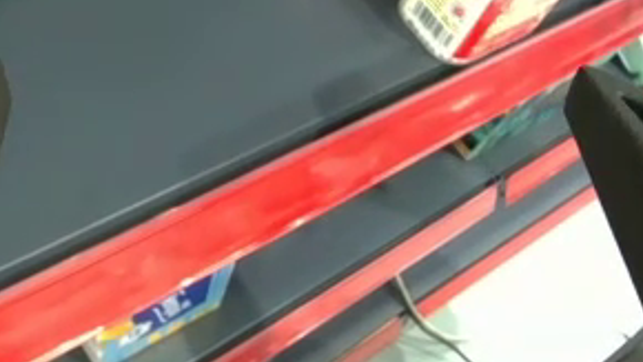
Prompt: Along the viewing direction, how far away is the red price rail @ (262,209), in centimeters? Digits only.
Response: 34.2

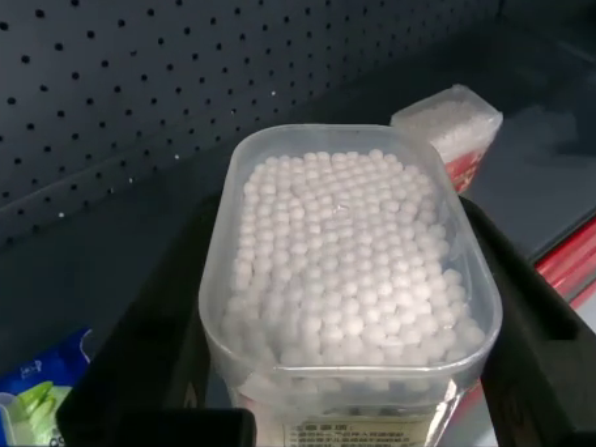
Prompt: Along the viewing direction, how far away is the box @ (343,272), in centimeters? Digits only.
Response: 10.3

